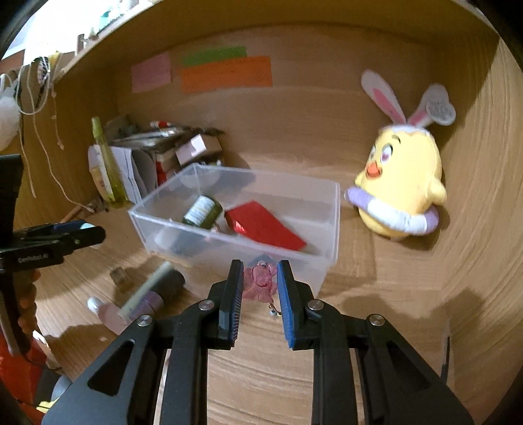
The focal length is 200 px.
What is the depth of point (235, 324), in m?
0.071
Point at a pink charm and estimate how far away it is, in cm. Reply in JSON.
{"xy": [260, 283], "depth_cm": 11.7}
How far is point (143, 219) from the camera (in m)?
0.224
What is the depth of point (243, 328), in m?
0.185
